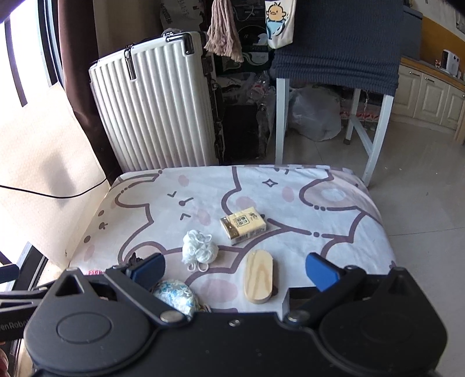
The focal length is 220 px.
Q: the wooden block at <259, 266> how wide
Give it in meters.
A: 0.045 m
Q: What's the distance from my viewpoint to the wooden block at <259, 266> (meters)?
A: 0.348 m
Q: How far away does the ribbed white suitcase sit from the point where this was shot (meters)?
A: 0.481 m
